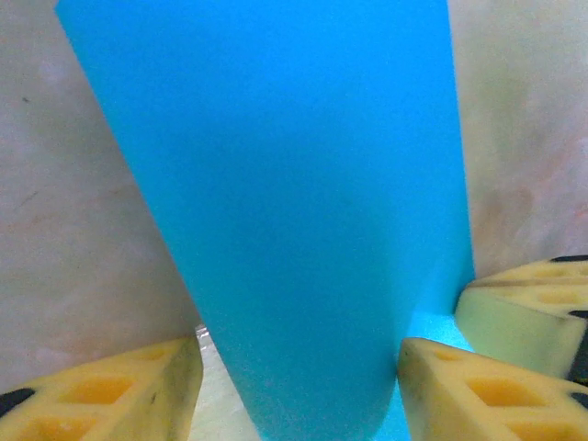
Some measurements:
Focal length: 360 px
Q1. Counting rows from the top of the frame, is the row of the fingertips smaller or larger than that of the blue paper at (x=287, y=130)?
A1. larger

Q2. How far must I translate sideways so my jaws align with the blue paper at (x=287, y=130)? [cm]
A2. 0.3 cm to the left

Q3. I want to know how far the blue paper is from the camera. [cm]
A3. 8.0 cm

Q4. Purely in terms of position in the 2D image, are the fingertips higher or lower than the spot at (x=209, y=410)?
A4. higher

